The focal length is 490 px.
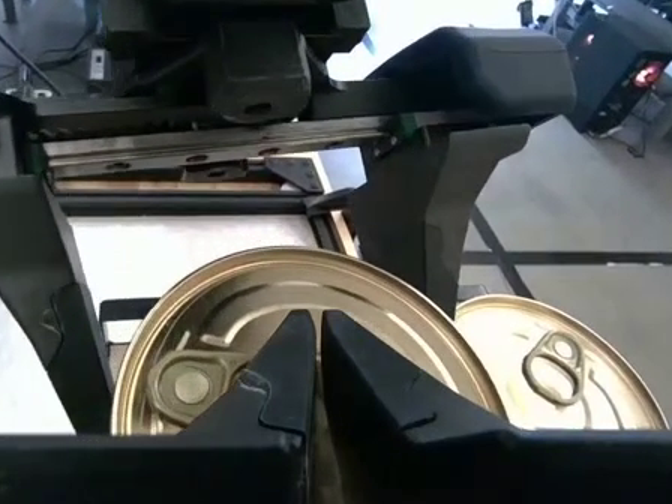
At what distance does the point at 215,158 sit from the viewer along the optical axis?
0.409ft

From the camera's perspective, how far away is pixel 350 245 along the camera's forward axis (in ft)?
1.706

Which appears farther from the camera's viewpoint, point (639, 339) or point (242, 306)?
point (639, 339)

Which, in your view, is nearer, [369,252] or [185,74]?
[185,74]

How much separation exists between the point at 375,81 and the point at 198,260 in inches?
14.27

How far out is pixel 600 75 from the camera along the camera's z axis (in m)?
2.799

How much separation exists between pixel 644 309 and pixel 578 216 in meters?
0.506

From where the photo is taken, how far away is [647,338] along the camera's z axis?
1.847 meters

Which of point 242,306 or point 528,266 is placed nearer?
point 242,306

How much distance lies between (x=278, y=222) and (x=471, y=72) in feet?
1.372

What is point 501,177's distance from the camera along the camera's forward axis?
92.46 inches

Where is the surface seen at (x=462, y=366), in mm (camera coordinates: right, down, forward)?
(30, 28, 120)

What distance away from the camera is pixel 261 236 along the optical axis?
0.512 meters

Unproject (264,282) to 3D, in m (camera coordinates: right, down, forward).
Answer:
(-0.018, 0.008, 0.119)

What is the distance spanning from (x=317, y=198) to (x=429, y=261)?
1.367ft

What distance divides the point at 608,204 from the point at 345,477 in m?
2.666

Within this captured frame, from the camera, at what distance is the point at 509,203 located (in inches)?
87.24

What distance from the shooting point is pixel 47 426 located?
326mm

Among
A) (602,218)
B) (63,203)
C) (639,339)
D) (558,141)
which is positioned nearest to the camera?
(63,203)

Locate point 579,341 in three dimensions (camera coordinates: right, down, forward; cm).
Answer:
(9.1, 3.4, 19.3)

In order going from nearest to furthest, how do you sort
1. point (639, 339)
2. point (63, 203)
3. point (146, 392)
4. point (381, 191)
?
1. point (146, 392)
2. point (381, 191)
3. point (63, 203)
4. point (639, 339)

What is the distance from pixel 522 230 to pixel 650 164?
48.59 inches

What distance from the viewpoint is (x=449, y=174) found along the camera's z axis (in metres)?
0.130
